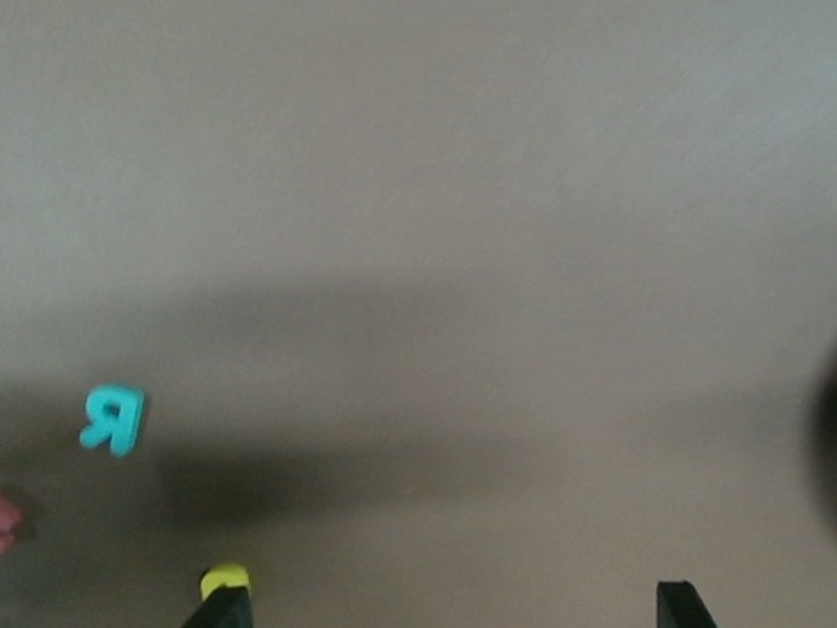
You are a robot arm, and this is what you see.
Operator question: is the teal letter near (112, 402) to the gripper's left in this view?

yes

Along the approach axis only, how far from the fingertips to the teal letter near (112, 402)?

approximately 7.7 inches

